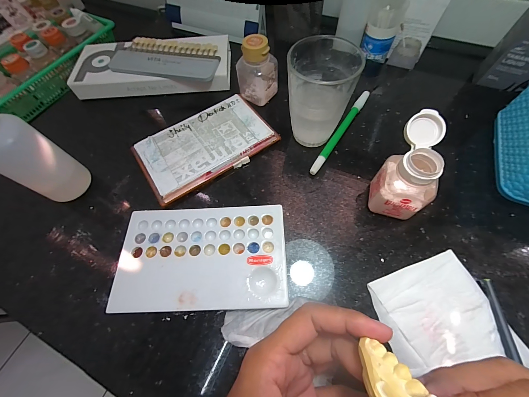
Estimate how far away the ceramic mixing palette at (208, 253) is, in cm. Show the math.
Edge pixels: (117, 263), (286, 257)
True span parallel to the image plane ≈ 15.7 cm
Span in the image = √((286 − 117)² + (263 − 257)²) = 169 px
Focal length ≈ 230 px
Distance = focal length × true span / span in the image = 230 × 15.7 / 169 = 21.4 cm
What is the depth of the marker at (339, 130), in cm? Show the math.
Edge pixels: (368, 91), (310, 174)
True span parallel to the image plane ≈ 12.2 cm
Span in the image = √((368 − 310)² + (174 − 91)²) = 101 px
Distance = focal length × true span / span in the image = 230 × 12.2 / 101 = 27.8 cm
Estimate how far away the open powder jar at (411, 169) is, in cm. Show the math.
Edge pixels: (437, 111), (375, 213)
True span parallel to the image plane ≈ 10.8 cm
Span in the image = √((437 − 375)² + (213 − 111)²) = 119 px
Distance = focal length × true span / span in the image = 230 × 10.8 / 119 = 20.9 cm
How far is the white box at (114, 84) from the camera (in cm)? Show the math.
Edge pixels: (70, 73), (231, 62)
True span parallel to the image plane ≈ 22.9 cm
Span in the image = √((231 − 70)² + (73 − 62)²) = 161 px
Distance = focal length × true span / span in the image = 230 × 22.9 / 161 = 32.7 cm
